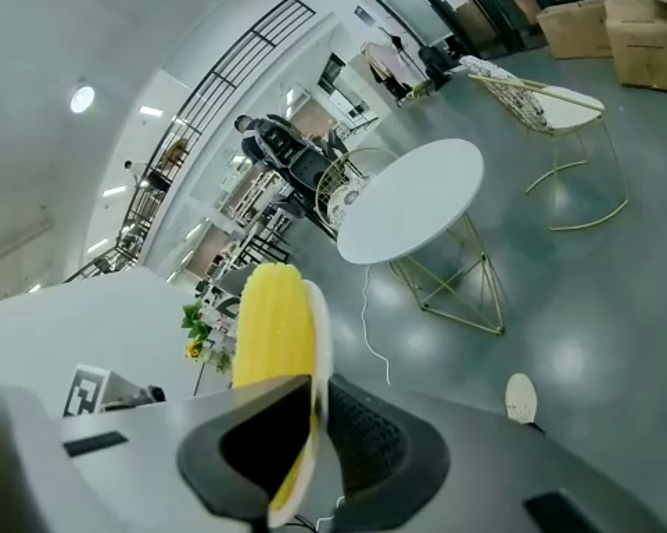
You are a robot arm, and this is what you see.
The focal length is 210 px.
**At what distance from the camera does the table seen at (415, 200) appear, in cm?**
53 cm

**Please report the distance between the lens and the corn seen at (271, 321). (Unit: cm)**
12 cm

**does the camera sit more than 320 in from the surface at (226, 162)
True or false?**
false

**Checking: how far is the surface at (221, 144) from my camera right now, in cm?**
406 cm

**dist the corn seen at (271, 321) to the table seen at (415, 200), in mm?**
522 mm

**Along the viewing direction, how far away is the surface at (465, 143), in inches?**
19 in

